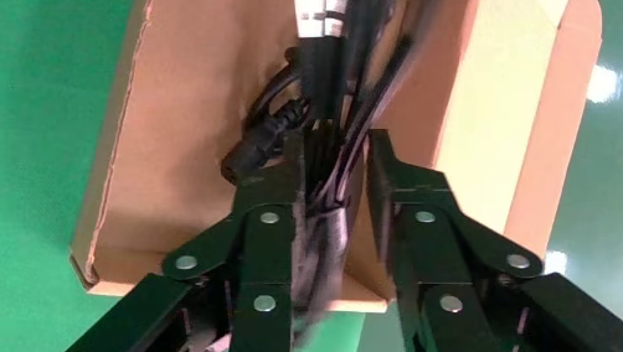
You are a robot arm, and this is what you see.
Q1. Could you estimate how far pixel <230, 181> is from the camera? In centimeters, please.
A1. That's 31.4 centimeters.

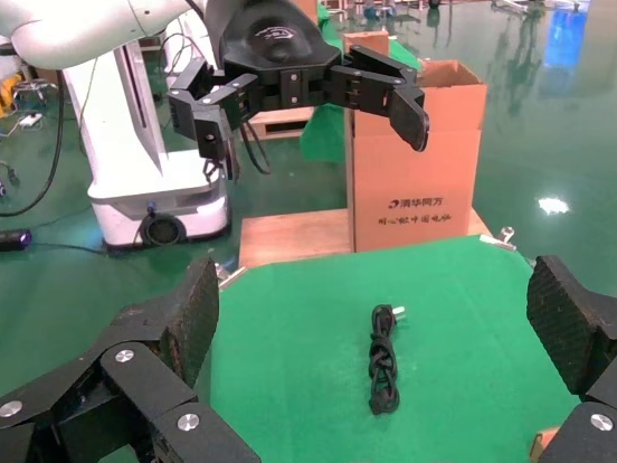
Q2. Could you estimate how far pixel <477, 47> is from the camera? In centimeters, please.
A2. That's 433.3 centimeters.

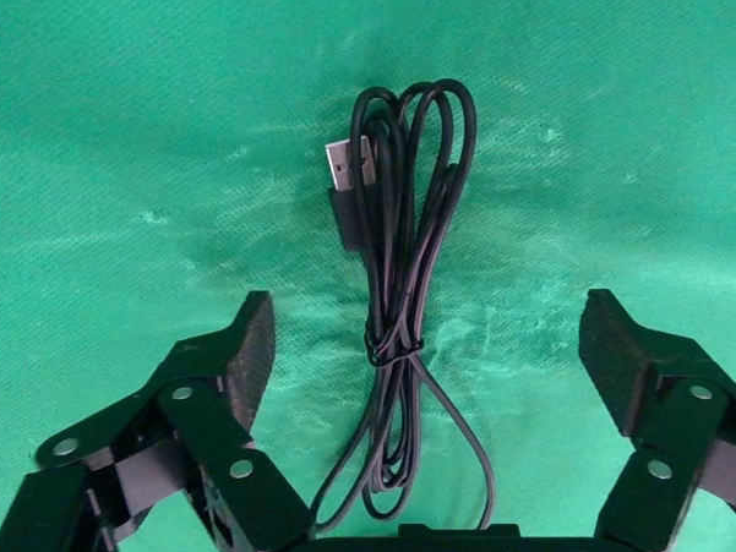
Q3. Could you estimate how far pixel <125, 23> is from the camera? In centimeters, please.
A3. That's 13.6 centimeters.

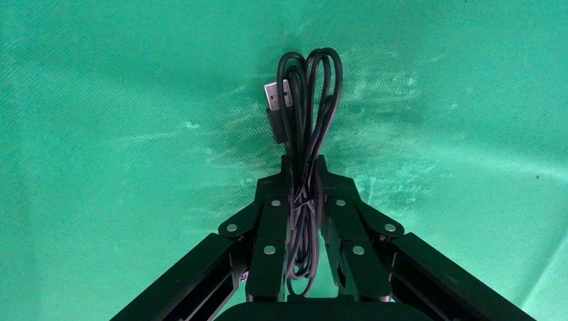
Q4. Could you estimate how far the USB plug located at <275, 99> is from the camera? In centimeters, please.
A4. That's 14.9 centimeters.

